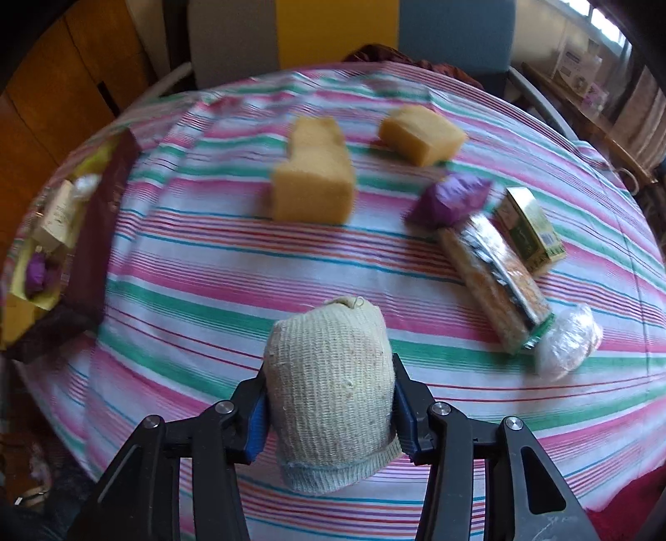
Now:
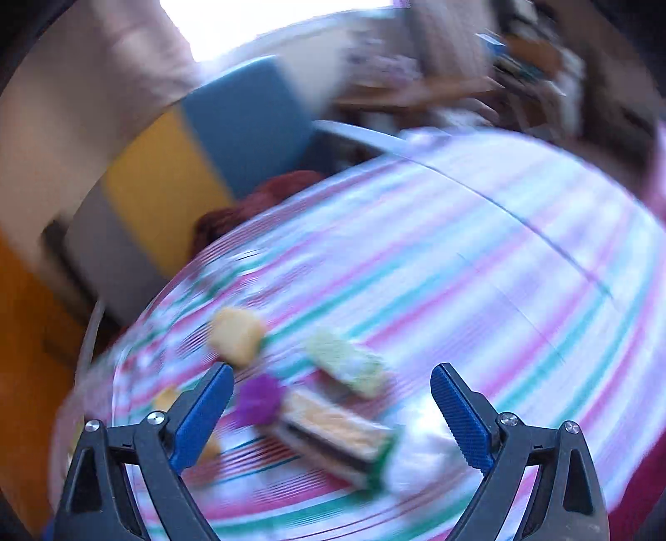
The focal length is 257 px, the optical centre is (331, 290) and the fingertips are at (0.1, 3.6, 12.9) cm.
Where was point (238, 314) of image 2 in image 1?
[444, 122]
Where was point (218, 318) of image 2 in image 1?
[412, 110]
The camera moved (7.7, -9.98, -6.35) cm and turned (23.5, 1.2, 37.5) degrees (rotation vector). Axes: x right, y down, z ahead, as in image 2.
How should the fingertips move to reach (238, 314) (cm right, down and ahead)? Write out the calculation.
Same point in image 1: (444, 122)
Lens distortion: too large to triangulate
Depth by eye ≈ 26.5 cm
Right of the camera ≈ -10.1 cm
Down from the camera ≈ 2.6 cm
From the fingertips = (right, down, depth) - fingertips = (-10.1, 2.6, 26.5) - (0.1, 3.6, 12.9) = (-10.2, -1.0, 13.6) cm
If I closed now, would that point be between the fingertips? no
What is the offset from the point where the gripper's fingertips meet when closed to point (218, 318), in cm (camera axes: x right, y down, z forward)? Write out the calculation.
Same point in image 1: (412, 110)
Lens distortion: too large to triangulate
Depth by eye ≈ 27.3 cm
Right of the camera ≈ -13.0 cm
Down from the camera ≈ 3.2 cm
From the fingertips = (right, down, depth) - fingertips = (-13.0, 3.2, 27.3) - (0.1, 3.6, 12.9) = (-13.1, -0.4, 14.4) cm
If I closed now, would that point be between the fingertips? no
